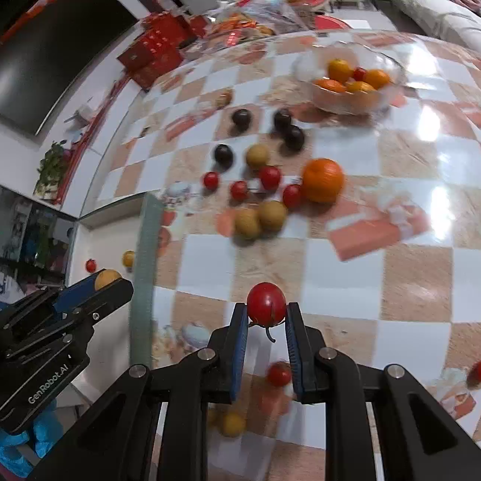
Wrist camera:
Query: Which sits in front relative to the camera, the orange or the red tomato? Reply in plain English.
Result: Of the two, the orange and the red tomato, the one nearest the camera is the red tomato.
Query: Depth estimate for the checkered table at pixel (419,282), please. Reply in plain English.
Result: From where the picture was taken, the checkered table is about 15.3 cm away.
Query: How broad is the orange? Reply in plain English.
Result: Width-wise, the orange comes in at 3.6 cm.
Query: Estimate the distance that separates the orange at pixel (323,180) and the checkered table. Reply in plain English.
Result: Taking depth into account, the orange and the checkered table are 11.4 cm apart.
